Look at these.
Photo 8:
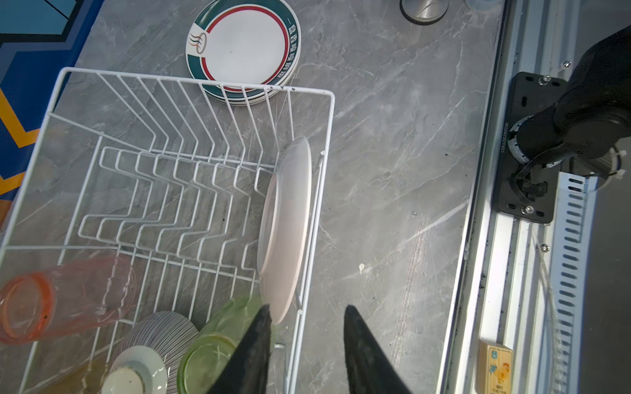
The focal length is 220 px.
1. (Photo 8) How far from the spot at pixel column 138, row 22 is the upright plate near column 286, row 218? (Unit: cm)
49.7 centimeters
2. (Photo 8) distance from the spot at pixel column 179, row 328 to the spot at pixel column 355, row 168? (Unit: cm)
30.3 centimeters
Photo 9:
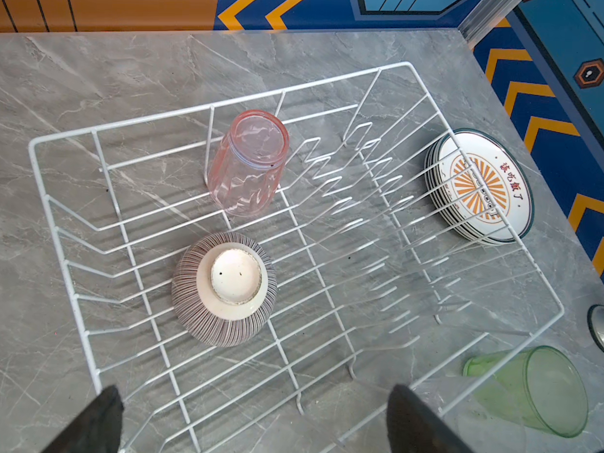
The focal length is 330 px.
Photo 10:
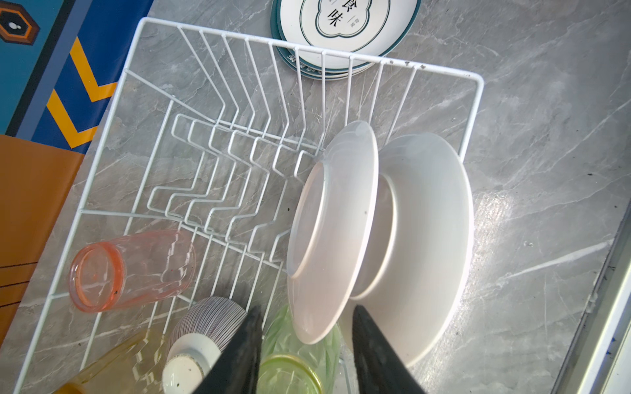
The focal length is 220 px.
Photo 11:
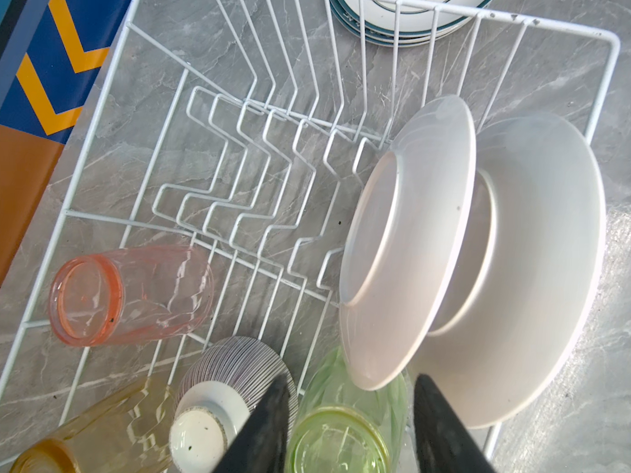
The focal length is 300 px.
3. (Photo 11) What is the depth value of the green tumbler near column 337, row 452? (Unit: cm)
18.0 centimeters
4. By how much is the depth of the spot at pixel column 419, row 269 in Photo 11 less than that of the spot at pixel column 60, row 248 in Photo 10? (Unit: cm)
24.0 centimeters
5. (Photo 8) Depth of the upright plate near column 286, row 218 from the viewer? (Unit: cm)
17.4 centimeters
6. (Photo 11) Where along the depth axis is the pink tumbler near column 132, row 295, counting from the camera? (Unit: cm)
24.6 centimeters
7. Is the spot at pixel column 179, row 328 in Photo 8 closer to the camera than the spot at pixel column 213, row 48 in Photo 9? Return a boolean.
true
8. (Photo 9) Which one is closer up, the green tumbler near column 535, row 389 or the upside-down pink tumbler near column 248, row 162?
the upside-down pink tumbler
